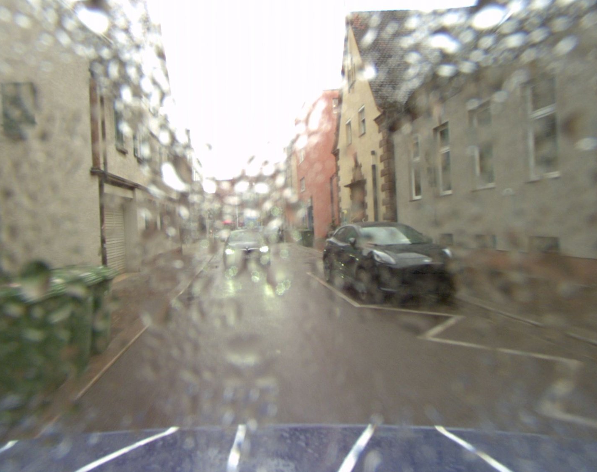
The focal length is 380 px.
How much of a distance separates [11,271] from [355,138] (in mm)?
16959

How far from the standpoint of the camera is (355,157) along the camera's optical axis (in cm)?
2085

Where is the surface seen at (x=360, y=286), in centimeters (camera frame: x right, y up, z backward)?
(113, -97, -771)

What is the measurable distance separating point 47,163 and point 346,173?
54.4 ft

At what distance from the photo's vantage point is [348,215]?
22.6 m

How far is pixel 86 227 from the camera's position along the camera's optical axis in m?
9.42

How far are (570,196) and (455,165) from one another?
4182mm

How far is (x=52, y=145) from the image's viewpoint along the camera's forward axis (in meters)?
9.18

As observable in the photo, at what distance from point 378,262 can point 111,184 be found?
303 inches

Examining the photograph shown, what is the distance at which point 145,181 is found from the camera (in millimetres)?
14554

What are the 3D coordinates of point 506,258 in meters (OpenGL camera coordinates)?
(5.13, -0.57, -10.64)

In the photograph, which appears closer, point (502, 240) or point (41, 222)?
point (41, 222)

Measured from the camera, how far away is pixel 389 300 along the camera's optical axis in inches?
278

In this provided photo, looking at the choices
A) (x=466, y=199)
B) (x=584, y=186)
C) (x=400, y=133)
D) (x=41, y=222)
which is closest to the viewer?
(x=584, y=186)

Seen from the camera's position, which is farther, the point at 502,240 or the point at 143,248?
the point at 143,248

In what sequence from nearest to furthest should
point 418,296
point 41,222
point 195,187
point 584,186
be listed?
point 418,296
point 584,186
point 41,222
point 195,187

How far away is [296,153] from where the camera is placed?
4419 centimetres

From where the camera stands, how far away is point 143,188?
1424 centimetres

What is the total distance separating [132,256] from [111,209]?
80.2 inches

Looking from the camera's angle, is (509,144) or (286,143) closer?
(509,144)

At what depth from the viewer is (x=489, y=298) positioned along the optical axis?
11.4 meters

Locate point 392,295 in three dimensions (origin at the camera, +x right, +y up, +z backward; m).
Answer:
(1.56, -1.04, -7.06)

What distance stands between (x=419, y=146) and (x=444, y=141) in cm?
111
